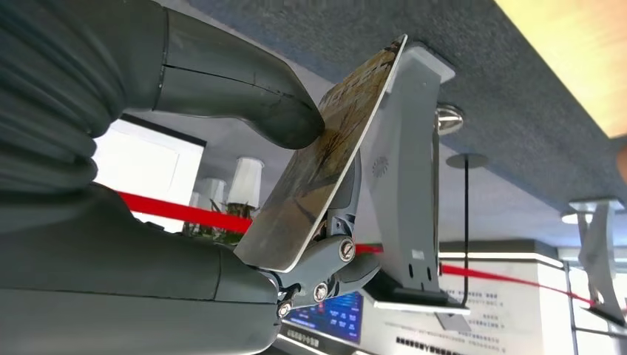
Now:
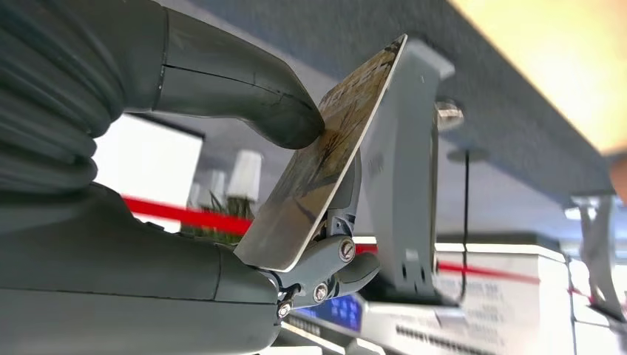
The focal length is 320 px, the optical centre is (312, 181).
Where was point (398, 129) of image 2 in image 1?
[402, 131]
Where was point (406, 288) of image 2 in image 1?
[412, 286]
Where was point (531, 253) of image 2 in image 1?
[530, 258]
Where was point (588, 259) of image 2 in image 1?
[587, 262]
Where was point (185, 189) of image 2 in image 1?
[187, 196]
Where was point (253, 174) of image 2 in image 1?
[254, 181]
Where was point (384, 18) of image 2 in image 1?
[386, 24]
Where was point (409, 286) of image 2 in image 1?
[415, 284]
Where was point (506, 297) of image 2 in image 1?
[507, 305]
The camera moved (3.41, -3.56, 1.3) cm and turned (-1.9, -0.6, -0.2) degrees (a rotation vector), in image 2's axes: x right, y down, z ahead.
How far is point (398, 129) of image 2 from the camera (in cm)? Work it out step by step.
Same point in image 1: (402, 131)
Lens distortion: small
Corrected for the turn = (402, 131) rotated by (1.9, 0.6, 0.2) degrees = (406, 120)
Shift in y = 120 - 129 = -9 px, too small to triangulate
Depth by eye ≈ 125.4 cm
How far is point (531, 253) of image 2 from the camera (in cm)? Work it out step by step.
Same point in image 1: (530, 258)
Lens distortion: small
Corrected for the turn = (530, 258) rotated by (1.9, 0.6, 0.2) degrees = (533, 248)
Shift in y = 248 - 253 = -5 px, too small to triangulate
Depth by eye ≈ 448.9 cm
